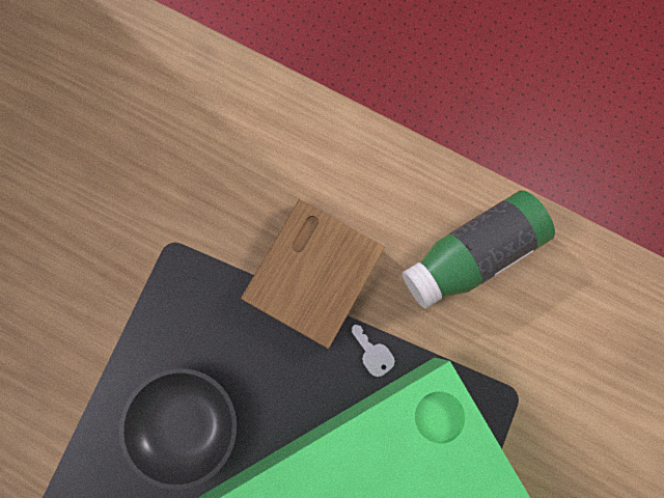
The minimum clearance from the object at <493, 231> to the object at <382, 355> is 39 mm.
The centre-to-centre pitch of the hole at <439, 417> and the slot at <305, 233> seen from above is 151 mm.
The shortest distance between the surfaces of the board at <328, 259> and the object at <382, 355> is 8 mm.
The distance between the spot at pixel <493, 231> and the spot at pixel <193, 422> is 247 mm.
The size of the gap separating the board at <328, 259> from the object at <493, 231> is 20 mm.
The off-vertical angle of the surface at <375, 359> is 90 degrees.
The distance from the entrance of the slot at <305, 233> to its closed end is 4 mm.
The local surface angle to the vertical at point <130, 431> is 29 degrees.
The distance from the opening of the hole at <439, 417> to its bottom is 6 mm.
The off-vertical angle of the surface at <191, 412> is 90 degrees.
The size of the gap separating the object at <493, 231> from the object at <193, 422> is 147 mm.
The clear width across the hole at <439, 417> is 32 mm.
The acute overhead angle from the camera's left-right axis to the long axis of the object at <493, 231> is 31 degrees.
